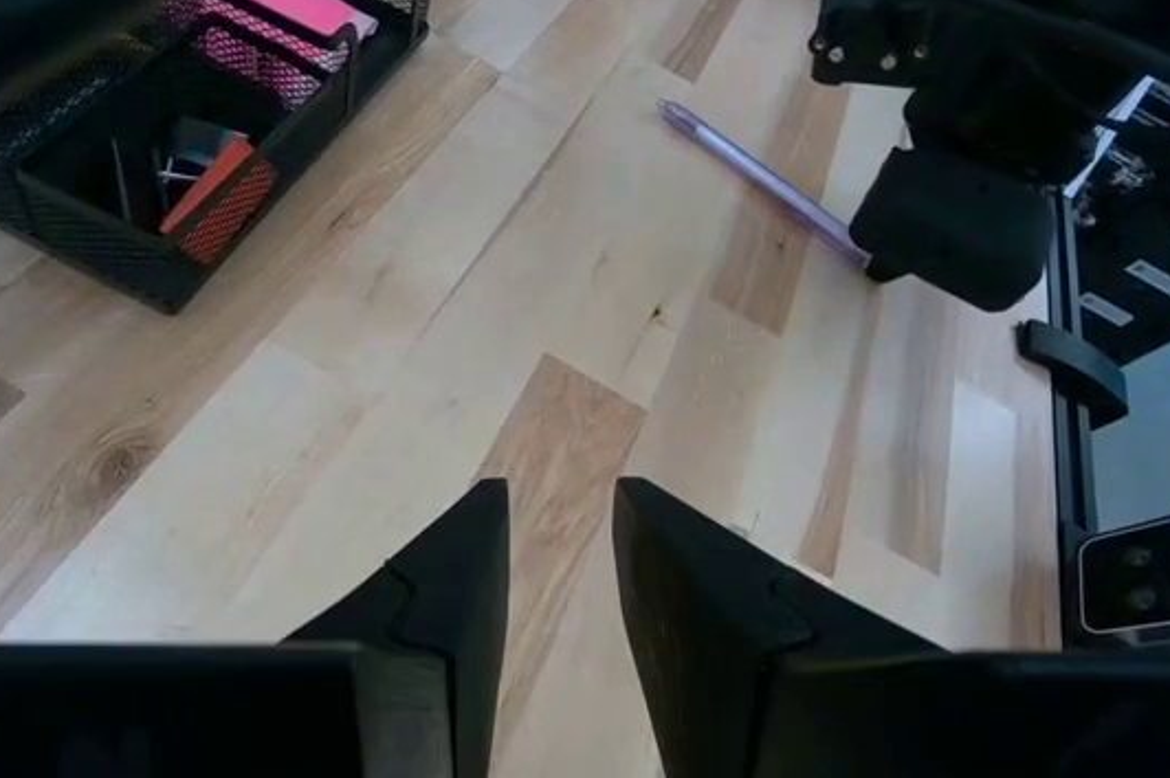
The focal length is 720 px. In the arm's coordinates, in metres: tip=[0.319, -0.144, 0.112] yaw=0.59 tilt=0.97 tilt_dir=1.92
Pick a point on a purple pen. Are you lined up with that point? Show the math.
Purple pen: at (689, 126)
Going straight down, the gripper lands at: (403, 672)
Error right in the picture ≈ 0.130 m
Error up in the picture ≈ 0.285 m
Picture right, in the arm's axes = (cos(yaw), sin(yaw)) = (cos(0.59), sin(0.59)) = (0.831, 0.556)
Picture up, in the arm's axes = (-sin(yaw), cos(yaw)) = (-0.556, 0.831)
Move = error right × picture right + error up × picture up = 0.130 × (0.831, 0.556) + 0.285 × (-0.556, 0.831) = (-0.050, 0.309) m
Target = tip + move = (0.319, -0.144) + (-0.050, 0.309) = (0.269, 0.165) m
Length of the move = √((-0.050)² + 0.309²) = 0.313 m
Lined up (within 0.02 m)? 0.313 ≥ 0.02, so no
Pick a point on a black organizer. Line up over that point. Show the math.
Black organizer: at (216, 62)
Going straight down, the gripper lands at: (403, 672)
Error right in the picture ≈ -0.097 m
Error up in the picture ≈ 0.216 m
Picture right, in the arm's axes = (cos(yaw), sin(yaw)) = (cos(0.59), sin(0.59)) = (0.831, 0.556)
Picture up, in the arm's axes = (-sin(yaw), cos(yaw)) = (-0.556, 0.831)
Move = error right × picture right + error up × picture up = -0.097 × (0.831, 0.556) + 0.216 × (-0.556, 0.831) = (-0.201, 0.126) m
Target = tip + move = (0.319, -0.144) + (-0.201, 0.126) = (0.118, -0.018) m
Length of the move = √((-0.201)² + 0.126²) = 0.237 m
Lined up to begin with (within 0.02 m)? 0.237 ≥ 0.02, so no
